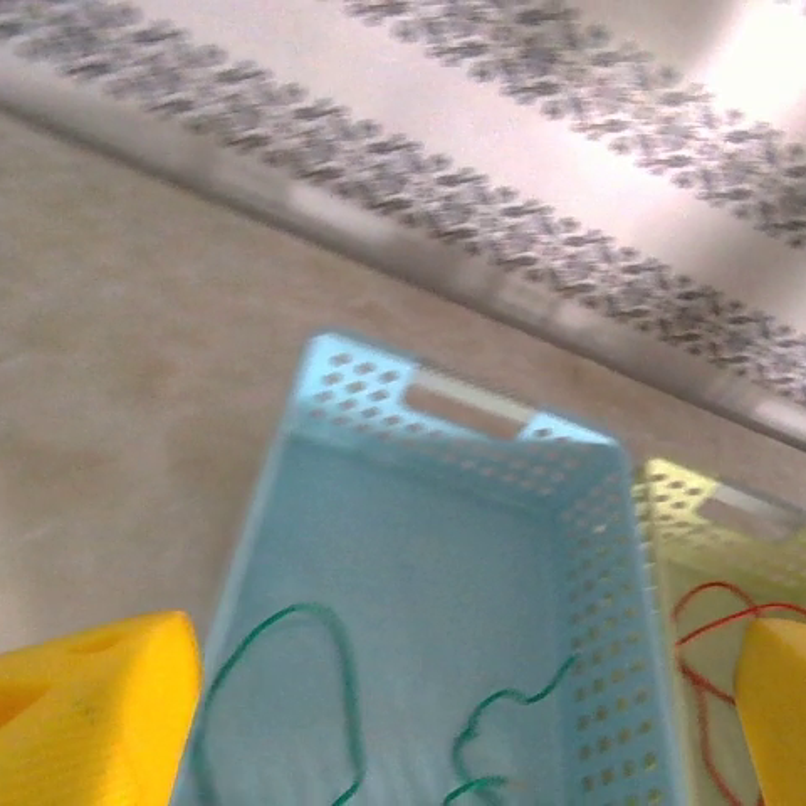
> Tell me how far into the scene the blue basket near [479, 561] sits, measured from the camera. Report lengths in meters. Number only.
0.412
> how much to nudge the hand left or right for the blue basket
Report lengths in meters.
right by 0.008
